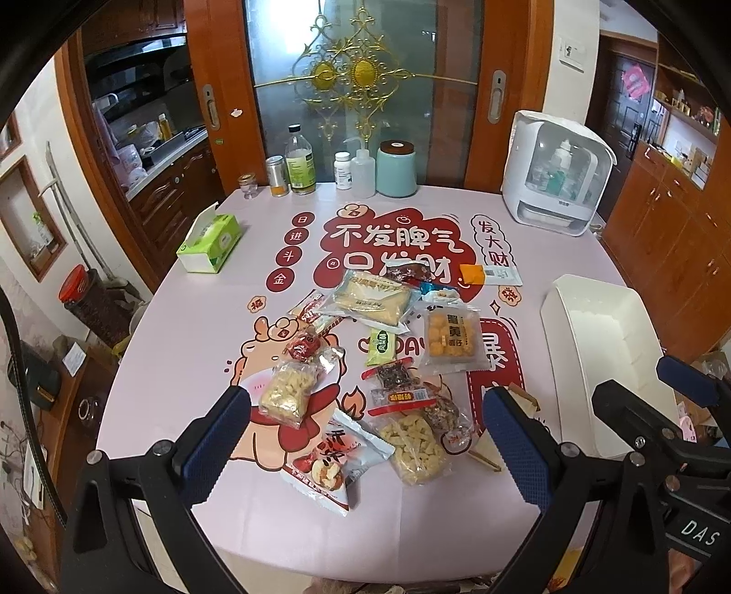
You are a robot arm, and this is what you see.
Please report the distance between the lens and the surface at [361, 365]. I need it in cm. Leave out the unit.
40.2
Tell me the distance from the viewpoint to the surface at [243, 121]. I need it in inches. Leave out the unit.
24.1
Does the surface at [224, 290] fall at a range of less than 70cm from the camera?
yep
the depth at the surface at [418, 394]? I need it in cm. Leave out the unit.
34.1
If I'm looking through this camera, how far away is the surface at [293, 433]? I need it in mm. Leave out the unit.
340
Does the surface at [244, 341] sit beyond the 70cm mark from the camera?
nope
